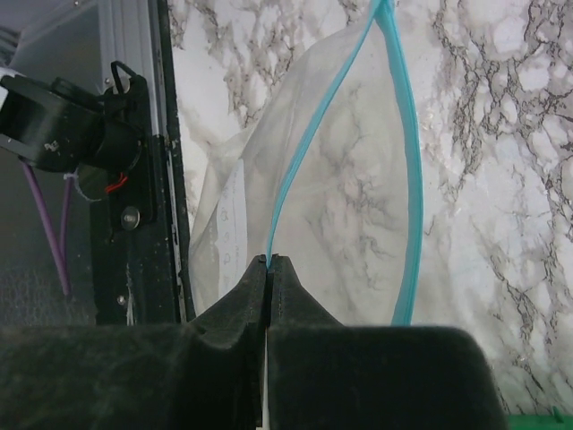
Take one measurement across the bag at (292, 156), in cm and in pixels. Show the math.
True size: about 21.5 cm
Edge pixels: (220, 152), (420, 165)
Size in pixels = sqrt((420 - 220)^2 + (165 - 152)^2) = 200 px
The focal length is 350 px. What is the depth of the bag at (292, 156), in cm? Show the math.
Depth = focal length * true size / size in pixels = 350 * 21.5 / 200 = 37.6 cm
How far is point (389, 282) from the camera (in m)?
0.312
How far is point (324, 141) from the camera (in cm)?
35.4
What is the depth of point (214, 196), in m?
0.398
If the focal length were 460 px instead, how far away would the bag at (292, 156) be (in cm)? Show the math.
Depth = focal length * true size / size in pixels = 460 * 21.5 / 200 = 49.5 cm
